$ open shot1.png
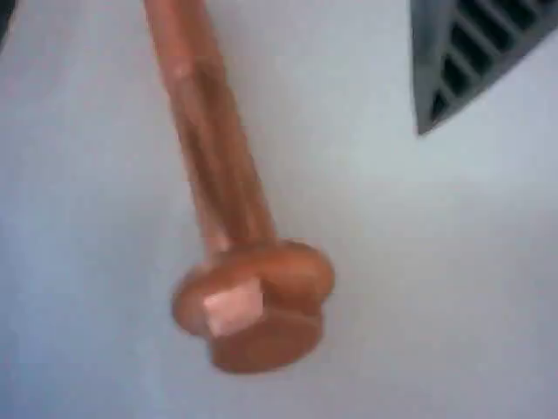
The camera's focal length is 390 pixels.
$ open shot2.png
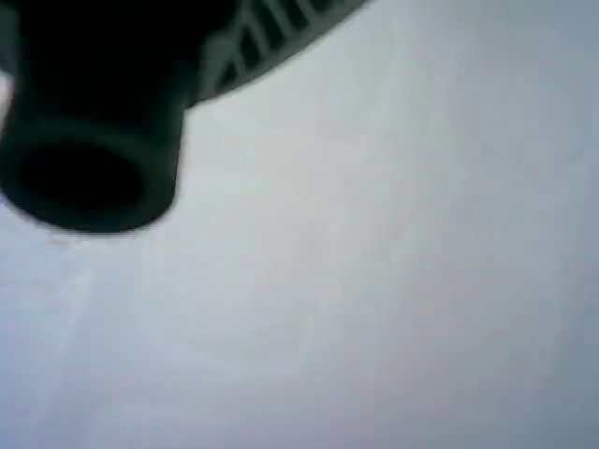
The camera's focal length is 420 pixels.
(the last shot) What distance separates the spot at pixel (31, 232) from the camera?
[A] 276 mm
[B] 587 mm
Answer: A
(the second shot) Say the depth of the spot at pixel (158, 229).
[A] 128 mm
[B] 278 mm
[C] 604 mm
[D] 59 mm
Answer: B
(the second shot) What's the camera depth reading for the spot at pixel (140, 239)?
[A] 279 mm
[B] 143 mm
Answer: A
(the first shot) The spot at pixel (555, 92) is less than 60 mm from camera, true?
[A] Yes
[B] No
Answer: B
